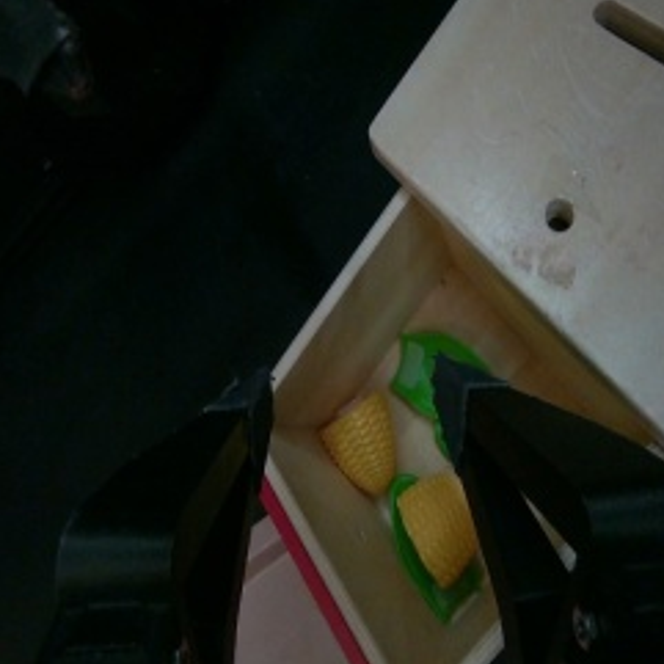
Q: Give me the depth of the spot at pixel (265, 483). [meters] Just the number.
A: 0.183
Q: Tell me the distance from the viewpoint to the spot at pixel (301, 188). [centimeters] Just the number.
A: 32.1
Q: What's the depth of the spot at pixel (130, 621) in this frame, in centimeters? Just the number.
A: 7.0
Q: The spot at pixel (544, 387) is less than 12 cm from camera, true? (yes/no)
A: no
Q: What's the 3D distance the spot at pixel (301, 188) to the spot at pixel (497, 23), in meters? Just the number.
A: 0.173
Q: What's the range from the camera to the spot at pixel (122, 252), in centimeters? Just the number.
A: 38.1
